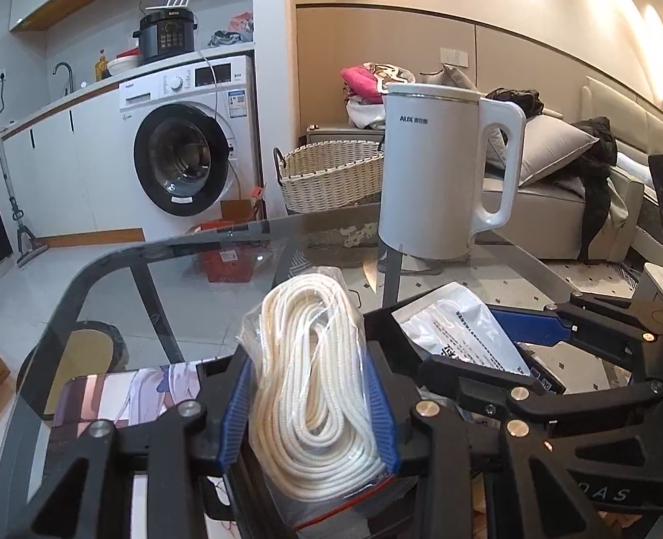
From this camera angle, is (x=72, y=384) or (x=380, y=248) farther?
(x=380, y=248)

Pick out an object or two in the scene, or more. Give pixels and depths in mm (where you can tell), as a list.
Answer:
- white electric kettle (443, 171): 347 mm
- glass worktop (120, 297)

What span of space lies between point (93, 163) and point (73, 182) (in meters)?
0.225

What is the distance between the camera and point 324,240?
0.468 meters

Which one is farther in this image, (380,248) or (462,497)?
(380,248)

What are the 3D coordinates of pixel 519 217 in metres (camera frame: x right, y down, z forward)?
(0.761, -0.206, 1.078)

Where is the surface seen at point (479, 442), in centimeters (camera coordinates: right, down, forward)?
(4.2, 4.7, 6.9)

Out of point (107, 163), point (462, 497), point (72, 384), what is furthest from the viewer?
point (107, 163)

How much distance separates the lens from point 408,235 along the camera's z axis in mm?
409

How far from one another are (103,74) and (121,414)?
1.694 meters

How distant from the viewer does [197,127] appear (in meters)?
0.996

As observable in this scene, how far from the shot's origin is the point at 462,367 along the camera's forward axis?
0.114 meters

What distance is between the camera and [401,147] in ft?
1.175

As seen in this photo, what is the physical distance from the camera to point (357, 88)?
4.095 feet

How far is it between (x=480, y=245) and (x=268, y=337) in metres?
0.420

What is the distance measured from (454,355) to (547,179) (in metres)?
1.399

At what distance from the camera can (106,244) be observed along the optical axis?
1438mm

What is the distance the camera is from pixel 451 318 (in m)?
0.149
